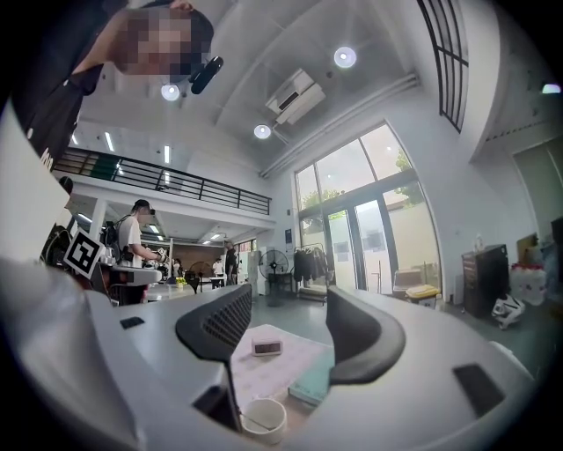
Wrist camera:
pixel (365,267) distance from viewpoint ... 2.78 m.
pixel (338,114) camera range ... 3.00 m.
pixel (356,112) range from camera ... 2.74 m.
pixel (286,226) range from camera ... 4.62 m.
lens-to-pixel (267,105) distance ... 3.07 m.
pixel (278,174) distance from viewpoint ... 5.49 m.
camera range to pixel (326,187) ... 3.96 m.
